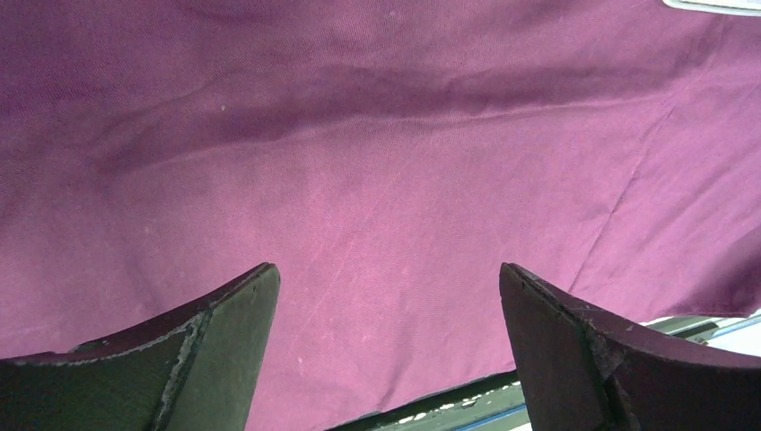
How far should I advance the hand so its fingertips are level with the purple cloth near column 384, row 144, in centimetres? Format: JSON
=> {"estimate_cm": 6.3}
